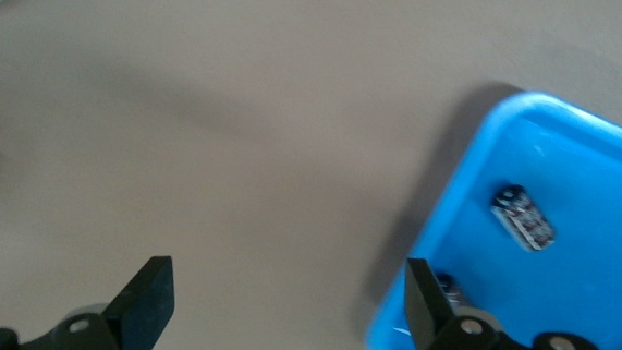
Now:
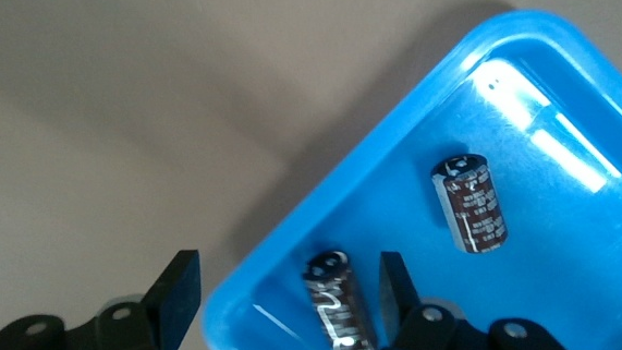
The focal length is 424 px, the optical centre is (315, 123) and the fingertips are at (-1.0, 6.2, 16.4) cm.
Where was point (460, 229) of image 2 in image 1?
[520, 237]
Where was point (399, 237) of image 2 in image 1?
[481, 252]
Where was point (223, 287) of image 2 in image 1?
[373, 322]
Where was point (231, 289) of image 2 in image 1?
[379, 322]
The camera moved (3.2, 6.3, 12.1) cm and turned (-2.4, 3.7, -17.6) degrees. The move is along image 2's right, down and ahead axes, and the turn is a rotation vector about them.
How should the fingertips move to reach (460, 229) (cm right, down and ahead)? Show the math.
Match in image 1: (520, 237)
Lens distortion: small, but the shift is too small to rely on once the turn is undone
Depth by eye ≈ 22.4 cm
Right of the camera = (x - centre x) × depth / focal length = (460 - 315) × 22.4 / 424 = 7.7 cm
Down from the camera = (y - centre y) × depth / focal length = (229 - 123) × 22.4 / 424 = 5.6 cm
Offset = (right, down, depth) - fingertips = (7.7, 5.6, 22.4) - (-1.0, 6.2, 16.4) = (8.7, -0.6, 6.0) cm
Between the fingers? no
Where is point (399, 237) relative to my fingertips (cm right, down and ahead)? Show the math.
Match in image 1: (481, 252)
Lens distortion: small, but the shift is too small to rely on once the turn is undone
Depth by eye ≈ 25.5 cm
Right of the camera = (x - centre x) × depth / focal length = (399 - 315) × 25.5 / 424 = 5.1 cm
Down from the camera = (y - centre y) × depth / focal length = (237 - 123) × 25.5 / 424 = 6.9 cm
Offset = (right, down, depth) - fingertips = (5.1, 6.9, 25.5) - (-1.0, 6.2, 16.4) = (6.1, 0.7, 9.1) cm
Between the fingers? no
